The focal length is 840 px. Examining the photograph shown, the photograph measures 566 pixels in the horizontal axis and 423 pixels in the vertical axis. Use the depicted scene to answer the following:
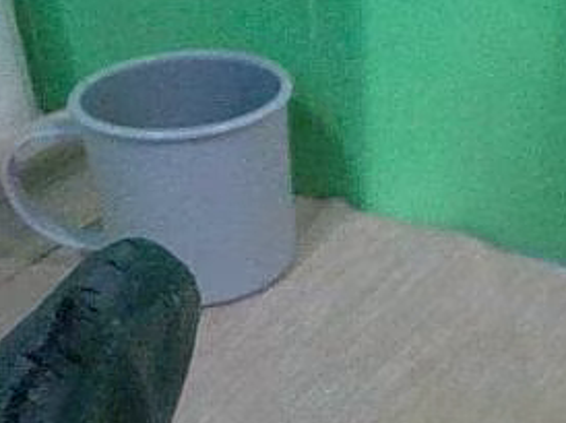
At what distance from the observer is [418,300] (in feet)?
1.112

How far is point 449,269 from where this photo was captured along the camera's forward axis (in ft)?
1.160

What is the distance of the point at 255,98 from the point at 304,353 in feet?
0.365

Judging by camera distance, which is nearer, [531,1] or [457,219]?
[531,1]

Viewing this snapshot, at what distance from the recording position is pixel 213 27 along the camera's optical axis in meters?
0.393

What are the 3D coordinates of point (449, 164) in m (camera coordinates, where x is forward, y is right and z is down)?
(0.353, 0.071, -0.020)

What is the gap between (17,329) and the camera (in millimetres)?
79

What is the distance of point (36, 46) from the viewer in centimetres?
46.5

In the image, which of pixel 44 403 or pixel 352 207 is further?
pixel 352 207

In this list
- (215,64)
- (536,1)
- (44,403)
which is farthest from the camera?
(215,64)

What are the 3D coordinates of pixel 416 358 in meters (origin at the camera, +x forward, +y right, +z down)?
(0.310, 0.050, 0.055)

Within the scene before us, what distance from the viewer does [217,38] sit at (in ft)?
1.294

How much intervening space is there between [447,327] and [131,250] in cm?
24.5

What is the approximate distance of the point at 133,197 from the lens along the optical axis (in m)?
0.317

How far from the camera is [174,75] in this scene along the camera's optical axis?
0.359 metres

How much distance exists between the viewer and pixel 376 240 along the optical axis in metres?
0.374

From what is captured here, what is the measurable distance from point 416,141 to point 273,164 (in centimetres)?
7.3

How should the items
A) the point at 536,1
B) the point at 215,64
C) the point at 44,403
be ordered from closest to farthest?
1. the point at 44,403
2. the point at 536,1
3. the point at 215,64

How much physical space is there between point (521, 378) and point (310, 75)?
0.529ft

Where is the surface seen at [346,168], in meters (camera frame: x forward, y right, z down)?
(0.386, 0.030, -0.020)

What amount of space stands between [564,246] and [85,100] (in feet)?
0.659

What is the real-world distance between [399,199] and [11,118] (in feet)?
0.617

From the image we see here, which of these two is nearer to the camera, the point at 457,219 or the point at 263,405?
the point at 263,405
